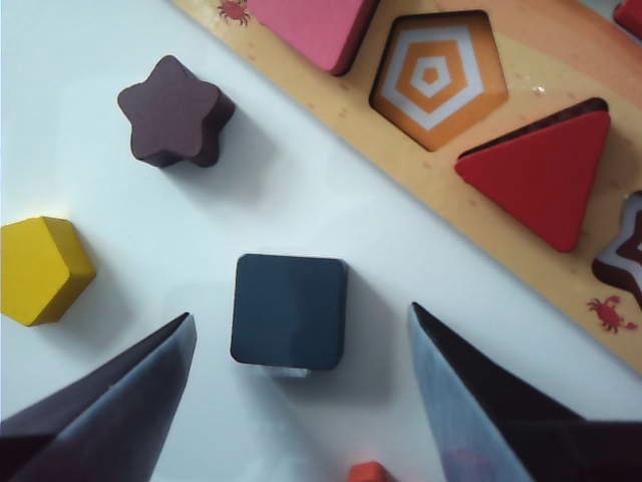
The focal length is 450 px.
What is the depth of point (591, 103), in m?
0.112
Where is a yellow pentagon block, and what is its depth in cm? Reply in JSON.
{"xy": [40, 269], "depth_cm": 14.6}
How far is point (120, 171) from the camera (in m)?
0.154
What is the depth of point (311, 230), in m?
0.141
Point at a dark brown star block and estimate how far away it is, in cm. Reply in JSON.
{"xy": [173, 111], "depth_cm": 14.1}
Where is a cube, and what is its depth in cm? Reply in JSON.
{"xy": [288, 312], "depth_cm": 13.1}
